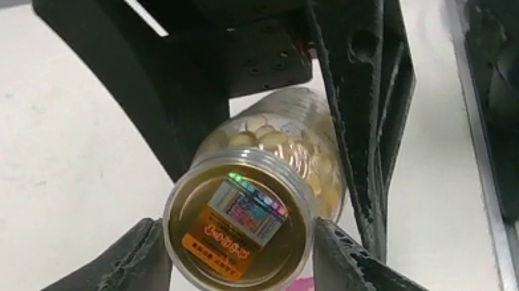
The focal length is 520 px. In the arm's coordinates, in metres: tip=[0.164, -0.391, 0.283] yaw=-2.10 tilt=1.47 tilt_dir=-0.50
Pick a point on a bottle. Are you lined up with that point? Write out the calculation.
Bottle: pixel (263, 177)
Where the gripper would land, going straight down: (242, 233)
Error right in the picture: about 0.011 m
Error up in the picture: about 0.003 m
Picture right, in the arm's axes = (cos(yaw), sin(yaw)) = (cos(-2.10), sin(-2.10)) = (-0.505, -0.863)
Picture up, in the arm's axes = (-sin(yaw), cos(yaw)) = (0.863, -0.505)
Move = error right * picture right + error up * picture up = 0.011 * (-0.505, -0.863) + 0.003 * (0.863, -0.505) = (-0.003, -0.011) m
Goal = tip + move = (0.164, -0.391) + (-0.003, -0.011) = (0.161, -0.402) m
Length of the move = sqrt((-0.003)^2 + (-0.011)^2) = 0.011 m
Lined up (within 0.02 m)? 0.011 < 0.02, so yes
